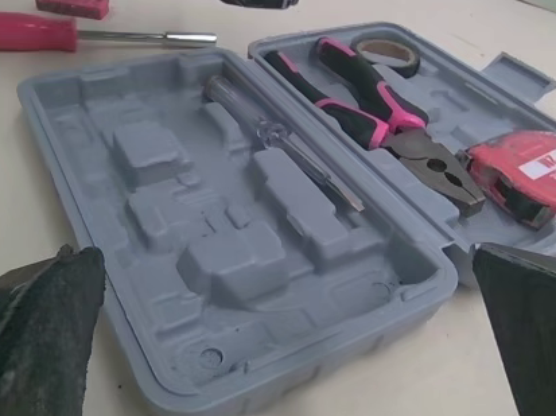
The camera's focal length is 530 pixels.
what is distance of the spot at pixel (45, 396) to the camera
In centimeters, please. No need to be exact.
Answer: 7 centimeters
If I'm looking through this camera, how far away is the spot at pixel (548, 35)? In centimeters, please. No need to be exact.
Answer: 43 centimeters
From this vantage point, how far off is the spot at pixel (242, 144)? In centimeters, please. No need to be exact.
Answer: 26 centimeters
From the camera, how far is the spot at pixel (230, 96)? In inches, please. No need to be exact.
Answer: 11 inches
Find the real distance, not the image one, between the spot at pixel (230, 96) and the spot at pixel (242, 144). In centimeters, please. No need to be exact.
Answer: 4 centimeters
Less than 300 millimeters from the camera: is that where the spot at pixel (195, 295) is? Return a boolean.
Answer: true
